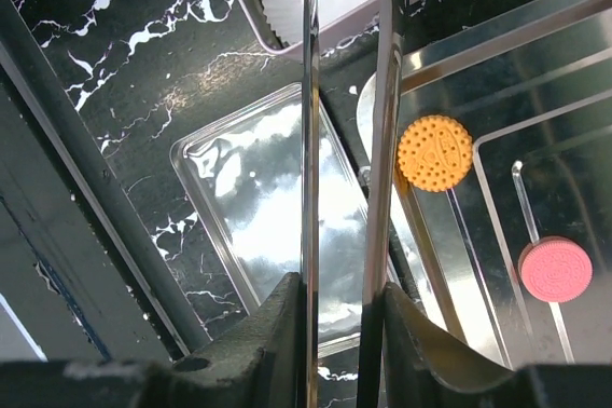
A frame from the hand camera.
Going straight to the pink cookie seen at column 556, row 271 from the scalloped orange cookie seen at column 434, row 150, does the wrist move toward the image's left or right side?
Right
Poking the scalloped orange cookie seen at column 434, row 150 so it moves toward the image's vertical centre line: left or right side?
Right
